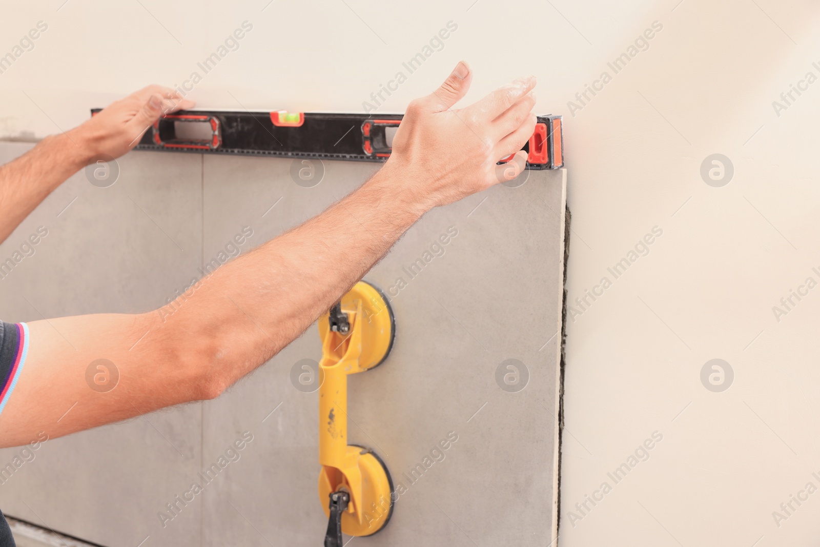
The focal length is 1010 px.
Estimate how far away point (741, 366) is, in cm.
116.1
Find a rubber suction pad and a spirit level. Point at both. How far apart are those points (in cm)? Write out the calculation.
Rubber suction pad: pixel (369, 492), depth: about 132.8 cm
Spirit level: pixel (311, 135), depth: about 132.5 cm
Offset in the image plane: about 47.7 cm
Depth offset = 132.8 - 132.5 = 0.3 cm
Total distance = sqrt(offset in the image plane^2 + depth offset^2) = sqrt(47.7^2 + 0.3^2) = 47.7 cm
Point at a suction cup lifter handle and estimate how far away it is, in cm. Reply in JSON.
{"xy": [340, 459], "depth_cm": 128.1}
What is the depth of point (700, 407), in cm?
118.3
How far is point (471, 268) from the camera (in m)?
1.263
